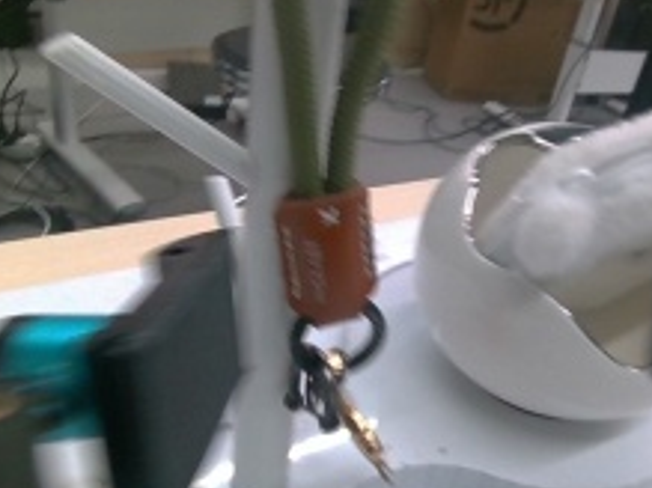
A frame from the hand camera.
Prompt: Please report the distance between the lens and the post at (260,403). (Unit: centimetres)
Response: ~20.3 centimetres

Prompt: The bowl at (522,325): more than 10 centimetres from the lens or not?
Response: Yes

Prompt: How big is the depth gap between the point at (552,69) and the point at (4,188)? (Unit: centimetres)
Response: ~109.9 centimetres

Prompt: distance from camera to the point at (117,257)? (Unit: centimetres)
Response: ~37.2 centimetres

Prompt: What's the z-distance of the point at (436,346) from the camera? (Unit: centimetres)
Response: ~30.7 centimetres

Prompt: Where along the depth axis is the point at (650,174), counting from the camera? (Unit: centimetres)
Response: ~19.9 centimetres

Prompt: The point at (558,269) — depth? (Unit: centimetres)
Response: ~20.7 centimetres

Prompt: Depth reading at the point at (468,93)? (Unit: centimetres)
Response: ~271.4 centimetres

